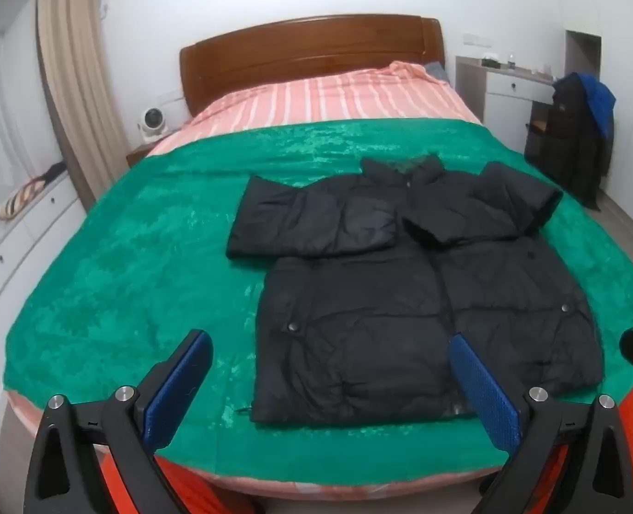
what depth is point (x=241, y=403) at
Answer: 32.4 cm
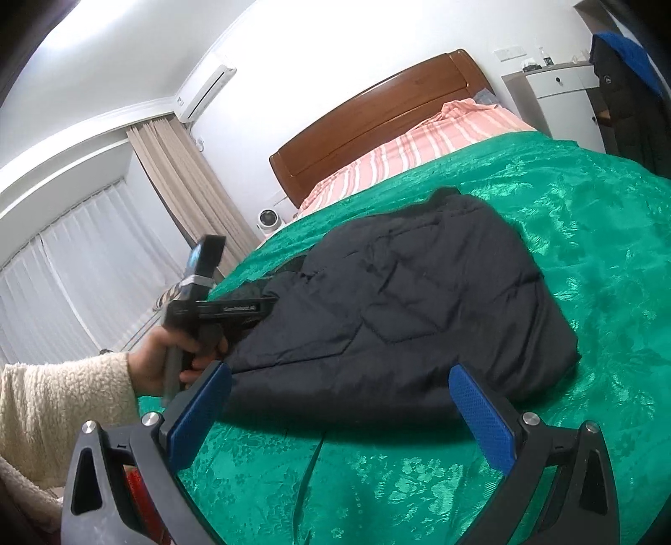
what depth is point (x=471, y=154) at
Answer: 71.1 cm
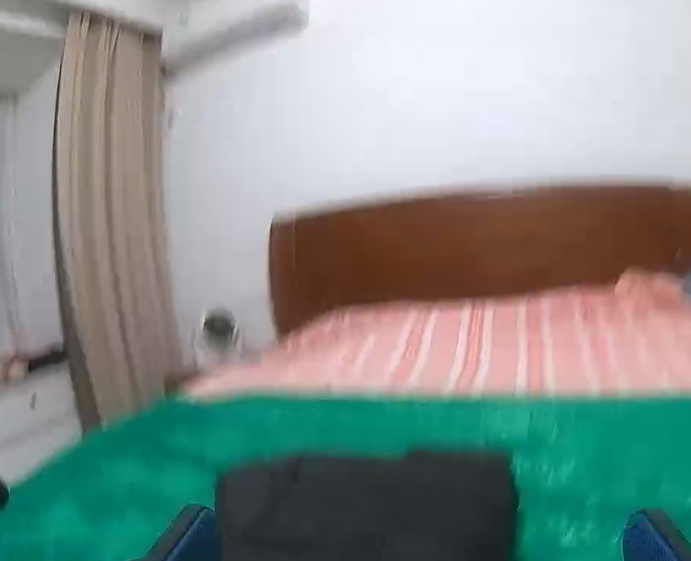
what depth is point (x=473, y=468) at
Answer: 41.3 cm
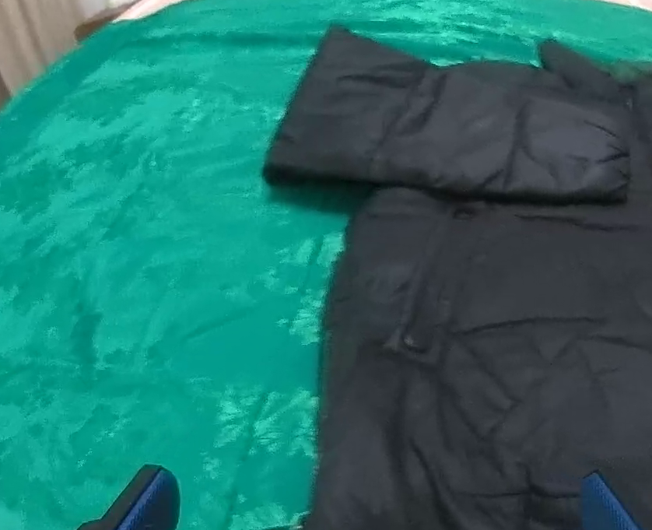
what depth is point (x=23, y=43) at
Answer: 168.9 cm
